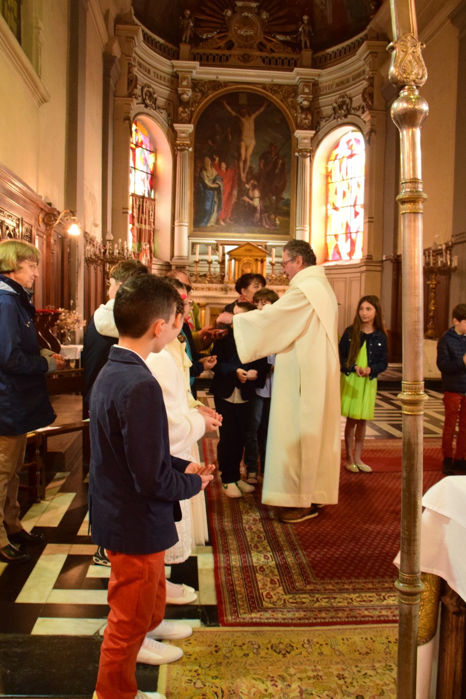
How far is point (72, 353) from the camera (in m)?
7.441
